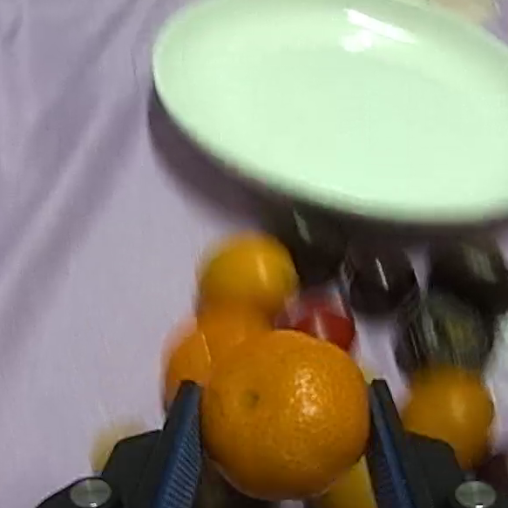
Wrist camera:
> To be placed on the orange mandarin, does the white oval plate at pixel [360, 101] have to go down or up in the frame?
down
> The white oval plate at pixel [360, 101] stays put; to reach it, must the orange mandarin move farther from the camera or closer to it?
farther
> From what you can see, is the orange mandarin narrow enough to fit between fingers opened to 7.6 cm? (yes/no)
yes
